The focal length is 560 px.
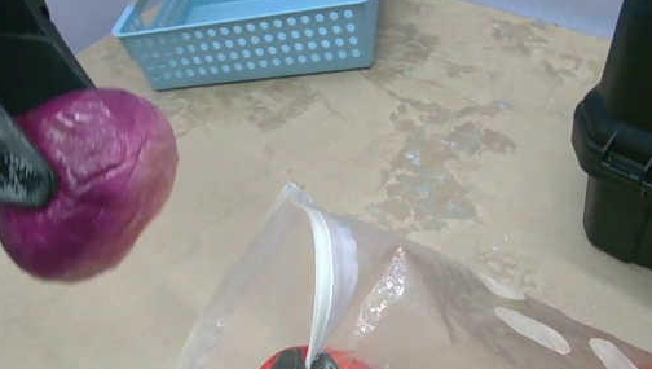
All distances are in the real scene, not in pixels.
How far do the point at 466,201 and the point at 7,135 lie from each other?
36.6 centimetres

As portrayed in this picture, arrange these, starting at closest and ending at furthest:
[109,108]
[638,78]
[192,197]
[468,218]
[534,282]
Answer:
1. [109,108]
2. [638,78]
3. [534,282]
4. [468,218]
5. [192,197]

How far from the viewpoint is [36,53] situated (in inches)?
9.44

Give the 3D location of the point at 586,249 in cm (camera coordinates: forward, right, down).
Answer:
(41.4, 19.2, 4.8)

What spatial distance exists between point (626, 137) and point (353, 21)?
328 mm

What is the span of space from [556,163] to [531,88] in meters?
0.105

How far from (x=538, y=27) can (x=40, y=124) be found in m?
0.562

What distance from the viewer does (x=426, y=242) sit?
0.446m

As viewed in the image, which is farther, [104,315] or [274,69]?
[274,69]

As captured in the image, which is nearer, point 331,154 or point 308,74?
point 331,154

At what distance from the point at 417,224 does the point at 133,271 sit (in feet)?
0.819

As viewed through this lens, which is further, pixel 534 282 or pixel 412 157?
pixel 412 157

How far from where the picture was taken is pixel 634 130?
1.043 feet

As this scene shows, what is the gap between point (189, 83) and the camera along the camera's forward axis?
665 mm

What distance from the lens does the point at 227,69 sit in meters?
0.643

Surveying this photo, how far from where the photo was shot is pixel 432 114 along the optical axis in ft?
1.813

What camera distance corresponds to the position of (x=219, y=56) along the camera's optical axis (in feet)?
2.067

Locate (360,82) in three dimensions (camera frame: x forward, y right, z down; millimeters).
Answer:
(613, 36, -109)

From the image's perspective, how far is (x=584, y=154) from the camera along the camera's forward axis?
1.127 ft

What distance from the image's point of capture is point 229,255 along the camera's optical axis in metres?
0.478

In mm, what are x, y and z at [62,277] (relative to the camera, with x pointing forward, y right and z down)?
(190, -91, 32)

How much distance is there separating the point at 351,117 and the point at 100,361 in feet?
1.064

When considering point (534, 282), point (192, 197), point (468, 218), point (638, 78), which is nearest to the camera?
point (638, 78)
